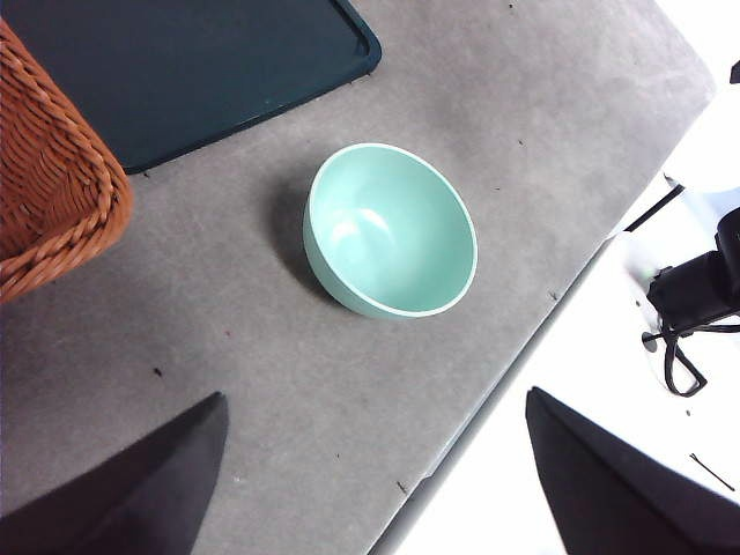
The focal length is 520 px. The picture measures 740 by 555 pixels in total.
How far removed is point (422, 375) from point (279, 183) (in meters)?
0.17

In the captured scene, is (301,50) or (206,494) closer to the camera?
(206,494)

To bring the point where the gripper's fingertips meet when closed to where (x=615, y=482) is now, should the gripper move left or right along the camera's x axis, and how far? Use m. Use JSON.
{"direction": "right", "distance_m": 0.036}

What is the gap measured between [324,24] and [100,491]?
43.6cm

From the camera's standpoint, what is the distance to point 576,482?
0.314 feet

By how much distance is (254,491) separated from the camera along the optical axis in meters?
0.29

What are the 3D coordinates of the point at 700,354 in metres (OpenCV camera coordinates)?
(0.318, 0.075, 0.522)

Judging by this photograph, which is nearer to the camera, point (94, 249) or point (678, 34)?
point (94, 249)

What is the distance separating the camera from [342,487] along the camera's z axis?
1.012 feet

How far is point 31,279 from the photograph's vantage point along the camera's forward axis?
8.51 inches

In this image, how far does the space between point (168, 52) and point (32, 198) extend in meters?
0.15

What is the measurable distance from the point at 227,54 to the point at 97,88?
0.316 feet

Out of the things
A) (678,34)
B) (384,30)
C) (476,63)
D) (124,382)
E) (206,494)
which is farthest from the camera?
(678,34)

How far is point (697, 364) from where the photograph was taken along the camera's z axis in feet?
1.68

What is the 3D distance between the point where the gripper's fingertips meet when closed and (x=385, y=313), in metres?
0.19

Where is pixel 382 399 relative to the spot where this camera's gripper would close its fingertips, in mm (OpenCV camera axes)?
(1, 49, 219)

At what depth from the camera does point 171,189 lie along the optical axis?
0.33 metres

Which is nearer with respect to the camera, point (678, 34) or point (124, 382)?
point (124, 382)

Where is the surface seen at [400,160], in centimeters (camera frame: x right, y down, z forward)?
(1.5, -8.1, 35.8)

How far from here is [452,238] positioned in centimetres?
37.3

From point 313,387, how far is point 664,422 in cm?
32.5

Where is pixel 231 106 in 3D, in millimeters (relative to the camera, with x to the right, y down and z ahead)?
(-102, -119, 366)

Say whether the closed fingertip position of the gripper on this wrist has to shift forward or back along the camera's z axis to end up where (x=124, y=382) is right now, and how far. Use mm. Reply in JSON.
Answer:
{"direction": "forward", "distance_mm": 153}

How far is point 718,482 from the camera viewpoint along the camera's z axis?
1.528 ft

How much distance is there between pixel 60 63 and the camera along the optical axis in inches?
12.55

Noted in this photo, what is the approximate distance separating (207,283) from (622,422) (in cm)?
34.7

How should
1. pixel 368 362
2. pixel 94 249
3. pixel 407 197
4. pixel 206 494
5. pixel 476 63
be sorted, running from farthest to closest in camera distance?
pixel 476 63 > pixel 407 197 > pixel 368 362 > pixel 94 249 > pixel 206 494
